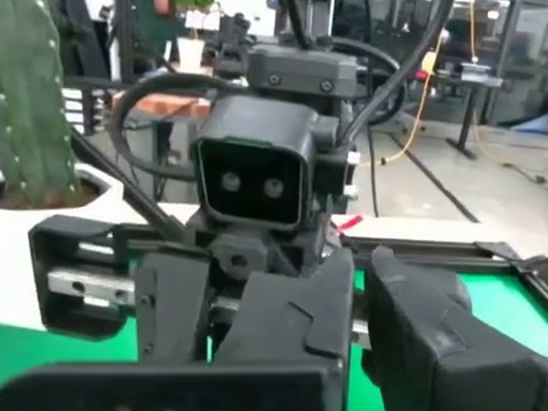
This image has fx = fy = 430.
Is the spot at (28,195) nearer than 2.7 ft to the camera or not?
yes
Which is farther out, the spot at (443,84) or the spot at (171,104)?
spot at (443,84)
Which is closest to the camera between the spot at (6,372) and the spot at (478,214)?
spot at (6,372)
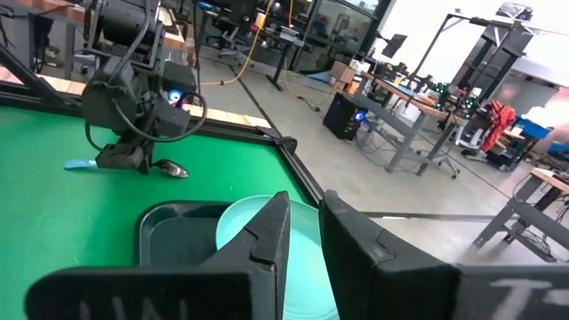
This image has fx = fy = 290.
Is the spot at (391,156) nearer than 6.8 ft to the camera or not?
no
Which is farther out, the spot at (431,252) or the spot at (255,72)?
spot at (255,72)
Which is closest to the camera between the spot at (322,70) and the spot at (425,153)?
spot at (425,153)
